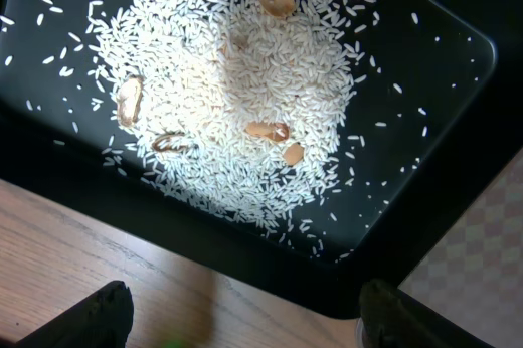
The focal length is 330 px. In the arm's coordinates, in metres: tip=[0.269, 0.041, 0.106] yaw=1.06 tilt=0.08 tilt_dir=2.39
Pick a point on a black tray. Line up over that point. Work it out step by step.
Black tray: at (488, 114)
Going straight down, the gripper lands at: (238, 168)
Offset right in the image ≈ 0.136 m
Offset up in the image ≈ 0.037 m
Image right, in the arm's axes = (cos(yaw), sin(yaw)) = (cos(1.06), sin(1.06)) = (0.489, 0.872)
Image up, in the arm's axes = (-sin(yaw), cos(yaw)) = (-0.872, 0.489)
Move = offset right · image right + offset up · image up = 0.136 · (0.489, 0.872) + 0.037 · (-0.872, 0.489) = (0.034, 0.137) m
Goal = tip + move = (0.269, 0.041) + (0.034, 0.137) = (0.303, 0.178) m
Length of the move = √(0.034² + 0.137²) = 0.141 m
Lined up before moving (within 0.02 m)? 0.141 ≥ 0.02, so no
